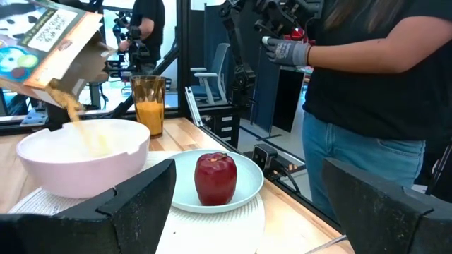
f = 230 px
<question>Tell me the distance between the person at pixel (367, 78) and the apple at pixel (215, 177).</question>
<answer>Around 48.3 centimetres, point to point.</answer>
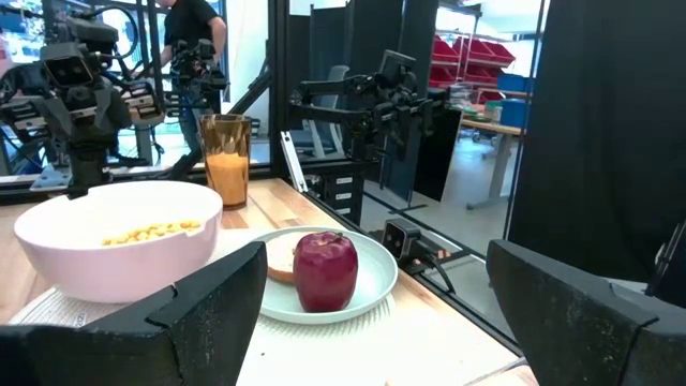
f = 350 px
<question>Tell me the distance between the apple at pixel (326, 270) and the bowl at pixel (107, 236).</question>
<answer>Around 28.6 centimetres, point to point.</answer>
